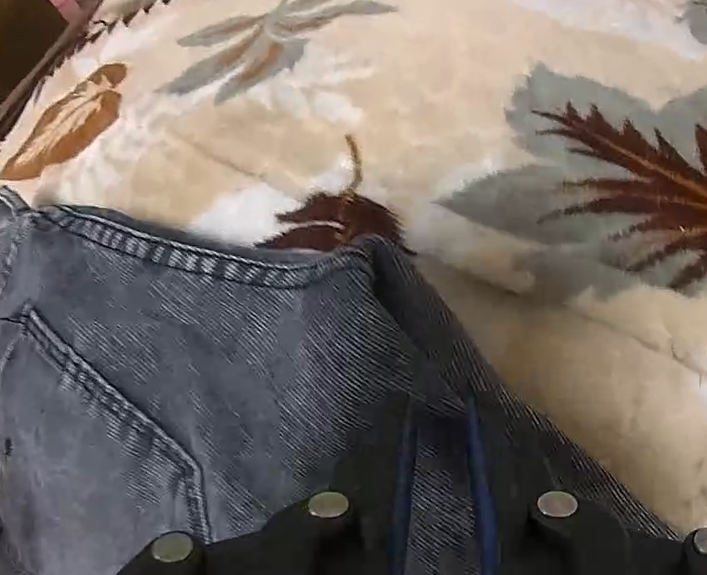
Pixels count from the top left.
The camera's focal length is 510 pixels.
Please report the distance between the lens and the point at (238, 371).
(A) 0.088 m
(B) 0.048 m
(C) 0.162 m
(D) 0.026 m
(C) 0.162 m
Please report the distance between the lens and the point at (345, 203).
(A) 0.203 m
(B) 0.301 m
(A) 0.203 m
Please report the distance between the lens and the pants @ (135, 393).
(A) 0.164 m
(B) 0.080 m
(A) 0.164 m
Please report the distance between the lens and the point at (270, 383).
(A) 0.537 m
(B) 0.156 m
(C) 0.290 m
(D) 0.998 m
(B) 0.156 m
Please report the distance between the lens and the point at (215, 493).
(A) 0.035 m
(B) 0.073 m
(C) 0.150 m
(C) 0.150 m
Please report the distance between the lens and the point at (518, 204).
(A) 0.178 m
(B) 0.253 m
(A) 0.178 m
